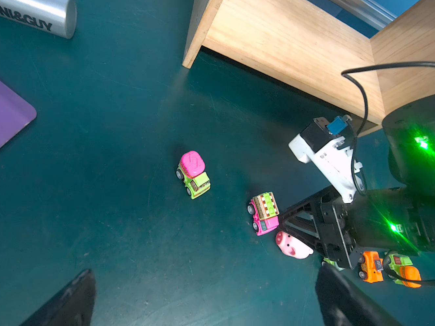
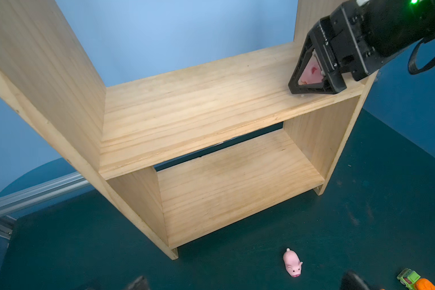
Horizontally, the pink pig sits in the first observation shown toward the right.
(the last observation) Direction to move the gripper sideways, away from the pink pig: left.
